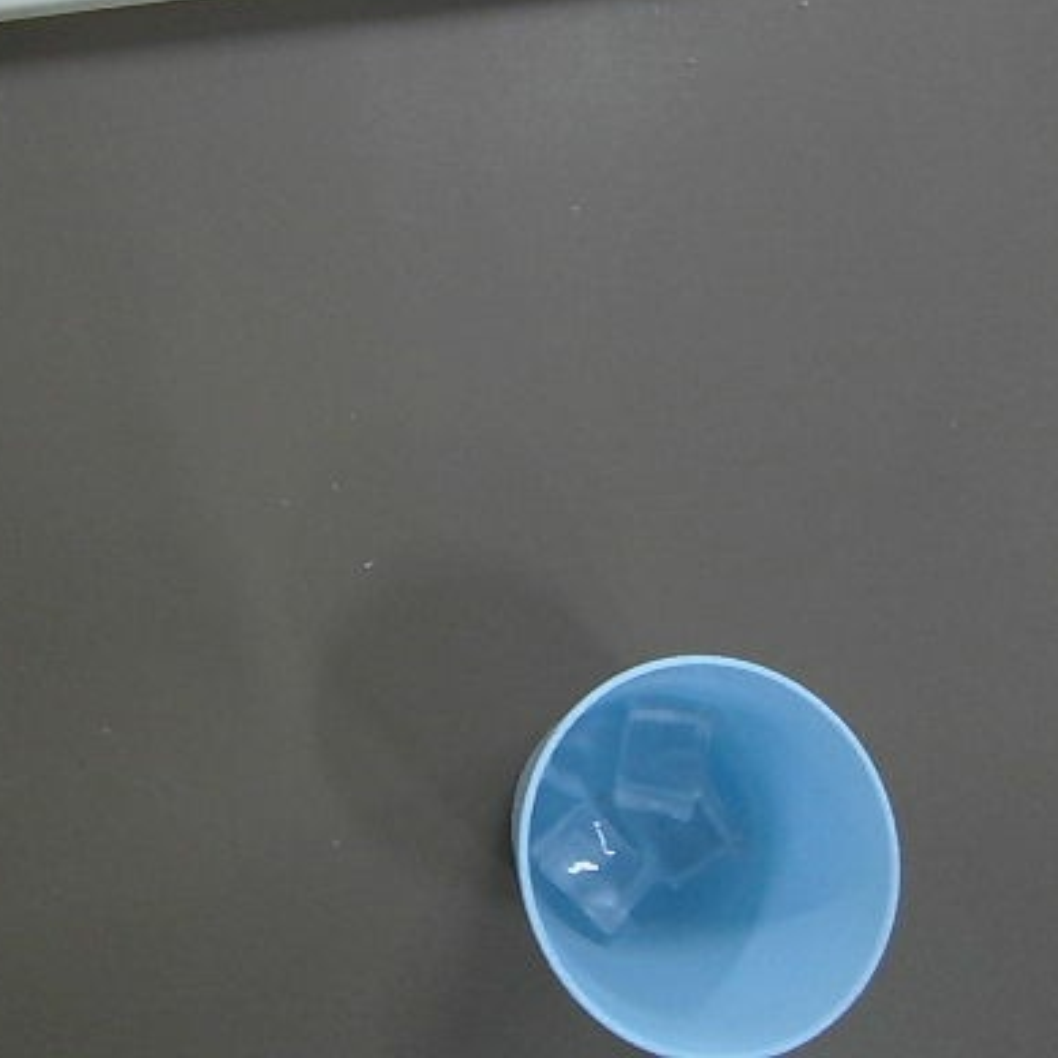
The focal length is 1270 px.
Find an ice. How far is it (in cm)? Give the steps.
Position in the image: (659, 773)
Edge pixels: (622, 753), (707, 768)
Size in the image = sqrt((707 - 622)^2 + (768 - 753)^2) = 86 px
True size: about 2.2 cm
Depth = focal length * true size / size in the image = 1270 * 2.2 / 86 = 32.5 cm
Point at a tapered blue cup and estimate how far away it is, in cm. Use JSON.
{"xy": [703, 814], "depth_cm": 31.9}
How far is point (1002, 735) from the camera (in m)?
0.343
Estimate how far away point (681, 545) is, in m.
0.345
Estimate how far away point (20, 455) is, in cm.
33.0
